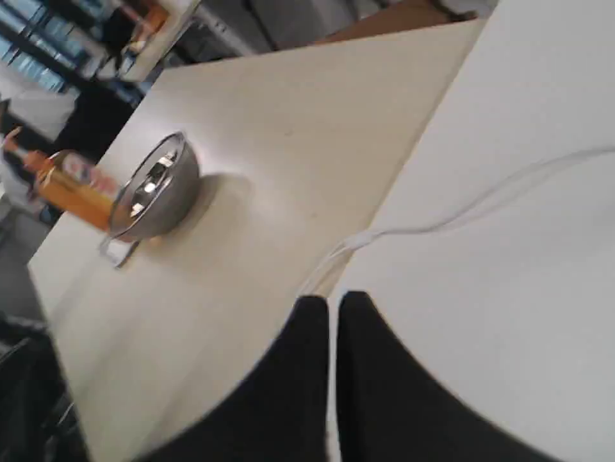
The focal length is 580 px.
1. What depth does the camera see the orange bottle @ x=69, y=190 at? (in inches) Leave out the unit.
45.0
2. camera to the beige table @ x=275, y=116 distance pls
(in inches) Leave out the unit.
41.3
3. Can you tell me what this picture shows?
A tilted view past a dark gripper shows a pale tabletop with a metal bowl-like container, an orange bottle and a thin white cord running across a white surface.
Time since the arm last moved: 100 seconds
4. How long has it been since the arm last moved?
It has been 100 seconds since the arm last moved.
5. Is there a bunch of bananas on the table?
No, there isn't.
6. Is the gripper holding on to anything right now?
No, the gripper doesn't appear to be holding anything.
